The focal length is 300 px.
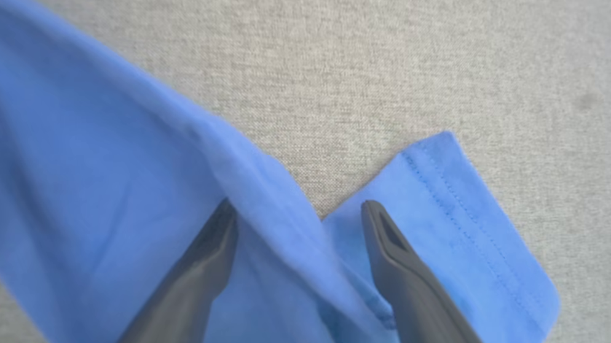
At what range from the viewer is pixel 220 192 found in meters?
0.100

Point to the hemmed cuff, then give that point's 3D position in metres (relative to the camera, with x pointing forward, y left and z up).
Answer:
[481,234], at (0.133, -0.076, -0.027)

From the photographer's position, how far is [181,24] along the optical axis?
0.112m

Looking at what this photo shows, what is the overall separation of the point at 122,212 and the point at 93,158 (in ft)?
0.067

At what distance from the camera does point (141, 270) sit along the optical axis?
9.0 cm

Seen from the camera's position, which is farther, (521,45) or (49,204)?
(521,45)

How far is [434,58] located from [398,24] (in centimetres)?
2.3

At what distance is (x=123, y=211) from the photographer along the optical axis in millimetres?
94

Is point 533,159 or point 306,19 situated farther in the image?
point 533,159

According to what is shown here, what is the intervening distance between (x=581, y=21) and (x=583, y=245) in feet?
0.437

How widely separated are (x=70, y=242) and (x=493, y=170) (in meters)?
0.166

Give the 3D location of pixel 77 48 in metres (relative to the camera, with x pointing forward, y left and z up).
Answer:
(0.095, 0.074, 0.040)

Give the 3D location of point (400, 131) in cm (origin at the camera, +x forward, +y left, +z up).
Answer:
(12.8, -3.9, 1.6)

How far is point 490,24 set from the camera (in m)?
0.157

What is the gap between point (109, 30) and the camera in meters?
0.105

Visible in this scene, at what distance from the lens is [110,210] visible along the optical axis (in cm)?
9.3

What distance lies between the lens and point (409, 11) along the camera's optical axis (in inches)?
5.62
